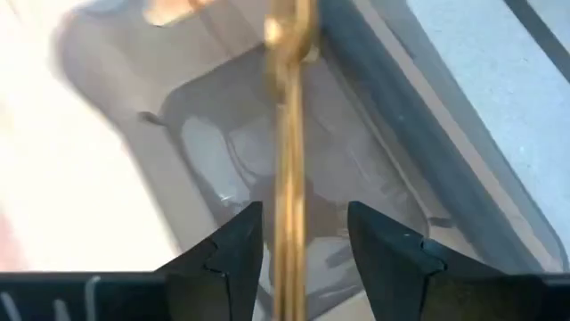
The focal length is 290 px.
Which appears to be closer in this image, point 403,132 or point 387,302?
point 387,302

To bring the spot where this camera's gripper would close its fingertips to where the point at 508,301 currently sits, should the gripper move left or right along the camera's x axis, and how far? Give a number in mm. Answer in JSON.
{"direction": "right", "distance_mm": 23}

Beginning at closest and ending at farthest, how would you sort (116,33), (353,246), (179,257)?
1. (179,257)
2. (353,246)
3. (116,33)

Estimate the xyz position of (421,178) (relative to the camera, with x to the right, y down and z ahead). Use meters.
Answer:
(0.091, 0.011, 0.190)

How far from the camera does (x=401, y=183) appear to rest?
7.58 inches

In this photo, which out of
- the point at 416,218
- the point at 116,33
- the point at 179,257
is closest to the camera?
the point at 179,257

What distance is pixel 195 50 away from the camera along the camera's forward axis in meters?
0.21

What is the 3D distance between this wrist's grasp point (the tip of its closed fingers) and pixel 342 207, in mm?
88

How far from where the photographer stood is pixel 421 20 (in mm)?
207

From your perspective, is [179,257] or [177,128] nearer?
[179,257]

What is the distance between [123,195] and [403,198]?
188mm

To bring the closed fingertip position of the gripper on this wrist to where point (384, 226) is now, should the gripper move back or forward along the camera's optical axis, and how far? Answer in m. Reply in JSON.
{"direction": "back", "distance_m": 0.025}

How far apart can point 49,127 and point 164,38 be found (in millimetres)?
102

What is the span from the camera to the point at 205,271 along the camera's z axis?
0.185 ft

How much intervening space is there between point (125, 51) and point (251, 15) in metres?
0.10

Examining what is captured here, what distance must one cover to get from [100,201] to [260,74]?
14.0 centimetres

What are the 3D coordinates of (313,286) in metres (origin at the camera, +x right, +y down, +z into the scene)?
(0.018, 0.079, 0.183)

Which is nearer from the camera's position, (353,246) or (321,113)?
(353,246)

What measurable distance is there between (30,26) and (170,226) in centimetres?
18.1

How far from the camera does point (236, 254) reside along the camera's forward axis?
0.07 m

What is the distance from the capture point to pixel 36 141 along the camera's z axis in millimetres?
202

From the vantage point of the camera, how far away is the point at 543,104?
0.20m

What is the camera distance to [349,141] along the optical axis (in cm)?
19.8

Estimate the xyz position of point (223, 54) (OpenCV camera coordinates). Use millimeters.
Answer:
(-43, -76, 207)

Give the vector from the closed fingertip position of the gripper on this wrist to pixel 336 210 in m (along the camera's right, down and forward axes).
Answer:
(0.024, 0.014, 0.082)

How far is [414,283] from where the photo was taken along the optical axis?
0.07 m

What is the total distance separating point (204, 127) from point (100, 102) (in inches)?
3.05
